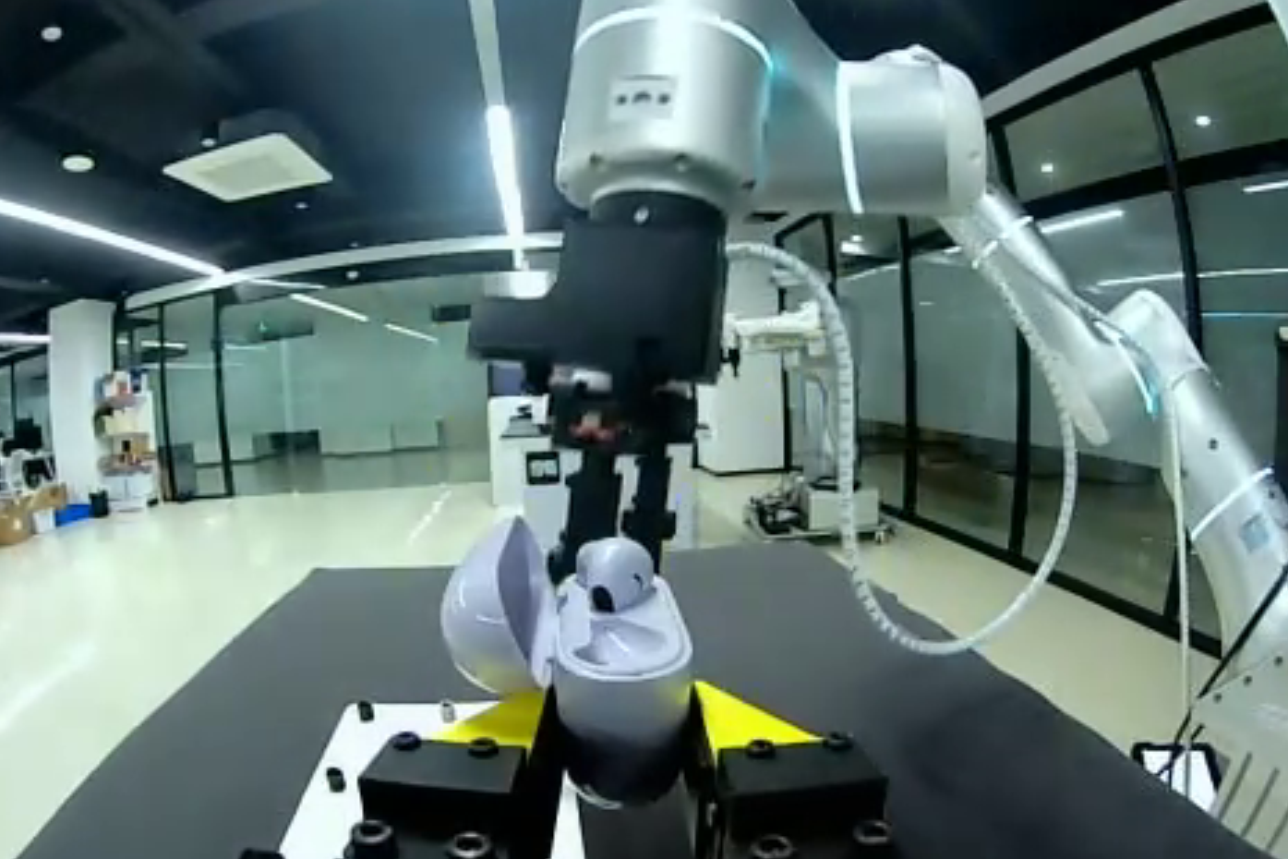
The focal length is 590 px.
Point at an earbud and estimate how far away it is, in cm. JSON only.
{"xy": [616, 569], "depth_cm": 11.3}
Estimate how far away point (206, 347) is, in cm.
454.2
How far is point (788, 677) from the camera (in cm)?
41.6
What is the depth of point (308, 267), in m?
4.503
